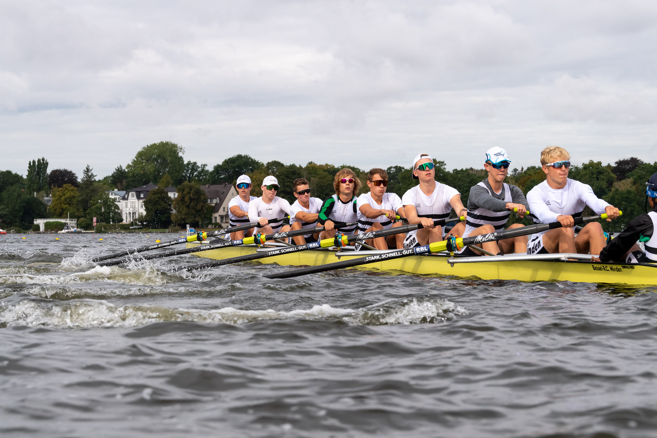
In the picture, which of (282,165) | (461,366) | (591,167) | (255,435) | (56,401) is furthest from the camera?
(282,165)

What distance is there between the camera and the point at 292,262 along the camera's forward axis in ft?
38.1

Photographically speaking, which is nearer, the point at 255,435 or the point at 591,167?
the point at 255,435

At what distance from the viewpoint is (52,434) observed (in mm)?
2615

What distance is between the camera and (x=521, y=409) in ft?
9.37

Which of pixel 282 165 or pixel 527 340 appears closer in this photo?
pixel 527 340

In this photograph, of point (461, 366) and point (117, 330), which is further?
point (117, 330)

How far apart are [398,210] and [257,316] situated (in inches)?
209

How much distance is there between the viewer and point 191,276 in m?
9.11

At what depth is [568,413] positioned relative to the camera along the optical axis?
2.78 m

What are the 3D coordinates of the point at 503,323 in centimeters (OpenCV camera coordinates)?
(144, 86, 486)

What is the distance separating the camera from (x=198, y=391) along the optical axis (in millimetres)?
3201

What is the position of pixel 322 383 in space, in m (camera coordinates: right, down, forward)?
(-0.03, 0.92, 3.30)

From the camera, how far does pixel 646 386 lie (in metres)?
3.17

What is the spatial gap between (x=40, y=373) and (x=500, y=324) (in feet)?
11.1

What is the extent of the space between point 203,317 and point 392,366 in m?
2.09

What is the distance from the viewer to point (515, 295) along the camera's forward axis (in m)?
6.29

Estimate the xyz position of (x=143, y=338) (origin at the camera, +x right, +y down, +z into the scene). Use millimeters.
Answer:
(-1384, 893, 4418)

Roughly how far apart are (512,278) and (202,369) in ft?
16.1

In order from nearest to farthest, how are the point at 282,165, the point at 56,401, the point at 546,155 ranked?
the point at 56,401
the point at 546,155
the point at 282,165

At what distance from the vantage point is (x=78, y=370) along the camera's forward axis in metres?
3.58

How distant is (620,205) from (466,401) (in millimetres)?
51871

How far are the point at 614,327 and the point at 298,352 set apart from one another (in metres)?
2.54
